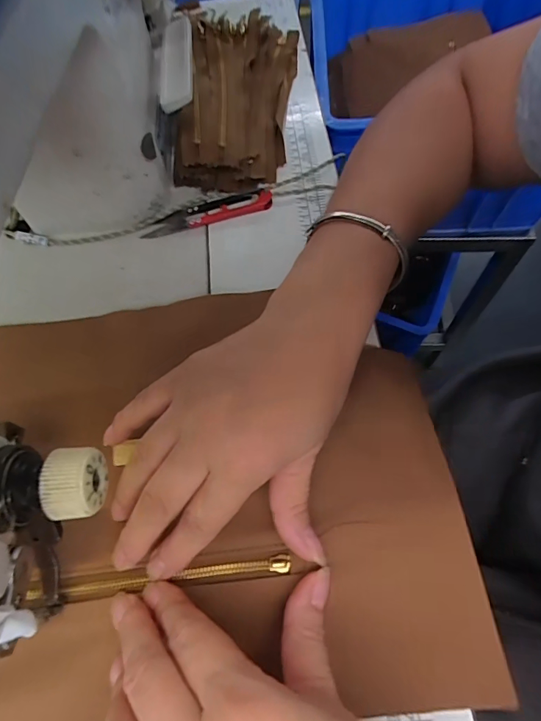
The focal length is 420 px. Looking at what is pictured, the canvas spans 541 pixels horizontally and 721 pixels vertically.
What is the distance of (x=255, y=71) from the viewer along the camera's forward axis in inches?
15.56

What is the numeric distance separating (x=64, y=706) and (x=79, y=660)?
0.059 feet

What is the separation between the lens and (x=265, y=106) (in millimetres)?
387

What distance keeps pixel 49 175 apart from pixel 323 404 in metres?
0.251

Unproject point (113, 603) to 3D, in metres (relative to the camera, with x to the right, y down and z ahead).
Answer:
(-0.081, 0.125, 0.215)

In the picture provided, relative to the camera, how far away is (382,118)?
27.1cm

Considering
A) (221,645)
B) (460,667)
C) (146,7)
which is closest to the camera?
(221,645)

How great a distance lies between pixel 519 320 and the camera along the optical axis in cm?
107.6

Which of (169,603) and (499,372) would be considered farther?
(499,372)

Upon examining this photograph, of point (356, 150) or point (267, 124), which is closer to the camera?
point (356, 150)

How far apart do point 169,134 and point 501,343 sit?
3.379ft

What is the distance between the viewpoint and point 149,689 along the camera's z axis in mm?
162

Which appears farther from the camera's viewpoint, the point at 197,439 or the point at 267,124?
the point at 267,124

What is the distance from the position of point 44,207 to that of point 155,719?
0.321 metres

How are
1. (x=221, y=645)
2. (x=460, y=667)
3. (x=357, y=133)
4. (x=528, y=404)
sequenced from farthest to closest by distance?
(x=357, y=133)
(x=528, y=404)
(x=460, y=667)
(x=221, y=645)

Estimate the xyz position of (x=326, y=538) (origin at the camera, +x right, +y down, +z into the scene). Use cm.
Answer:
(3.0, 9.5, 22.3)

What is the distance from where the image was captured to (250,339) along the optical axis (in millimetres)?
218

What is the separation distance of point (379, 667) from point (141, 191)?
0.333m

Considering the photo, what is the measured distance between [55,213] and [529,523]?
453 mm

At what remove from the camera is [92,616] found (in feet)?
0.707

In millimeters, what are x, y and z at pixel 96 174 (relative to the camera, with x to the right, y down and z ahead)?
(-121, -130, 289)

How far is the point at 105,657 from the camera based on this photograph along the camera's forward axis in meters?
0.207

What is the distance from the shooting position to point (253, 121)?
372 mm
